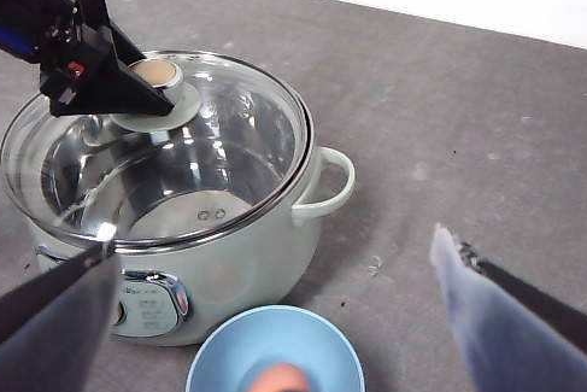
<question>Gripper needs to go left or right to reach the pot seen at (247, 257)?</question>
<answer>left</answer>
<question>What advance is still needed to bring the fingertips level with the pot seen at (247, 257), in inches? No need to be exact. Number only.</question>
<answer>8</answer>
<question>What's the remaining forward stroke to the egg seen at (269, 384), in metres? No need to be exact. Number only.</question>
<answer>0.18</answer>
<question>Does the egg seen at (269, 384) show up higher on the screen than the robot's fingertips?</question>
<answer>nope</answer>
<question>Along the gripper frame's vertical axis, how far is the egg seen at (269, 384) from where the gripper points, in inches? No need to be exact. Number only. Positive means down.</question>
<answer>9</answer>
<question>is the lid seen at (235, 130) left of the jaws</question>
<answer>yep</answer>
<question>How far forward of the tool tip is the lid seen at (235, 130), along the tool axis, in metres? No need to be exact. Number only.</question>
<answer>0.37</answer>
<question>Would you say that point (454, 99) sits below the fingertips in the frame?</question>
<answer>nope</answer>
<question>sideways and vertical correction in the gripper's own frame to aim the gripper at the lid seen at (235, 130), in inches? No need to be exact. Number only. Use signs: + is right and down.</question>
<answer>-2, 4</answer>
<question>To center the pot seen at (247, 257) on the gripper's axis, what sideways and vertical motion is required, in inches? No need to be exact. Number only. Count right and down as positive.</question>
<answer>-1, 5</answer>
